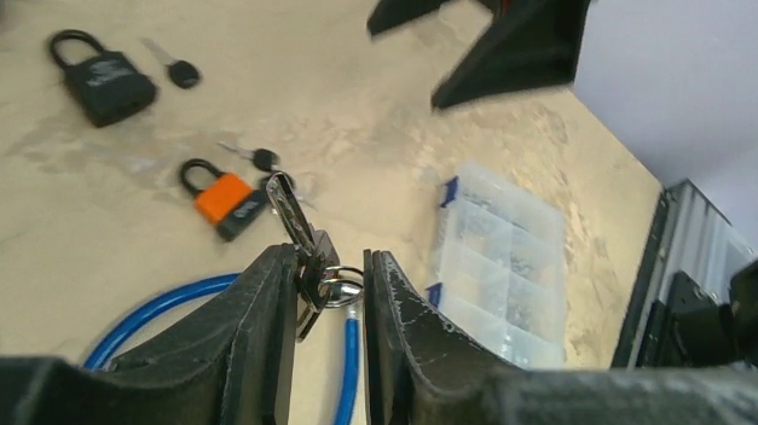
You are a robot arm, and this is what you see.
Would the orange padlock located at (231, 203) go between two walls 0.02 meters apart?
No.
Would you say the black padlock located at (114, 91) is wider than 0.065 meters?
No.
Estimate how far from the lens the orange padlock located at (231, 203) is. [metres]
0.408
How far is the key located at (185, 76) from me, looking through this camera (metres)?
0.463
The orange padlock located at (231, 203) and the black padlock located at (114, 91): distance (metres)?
0.124
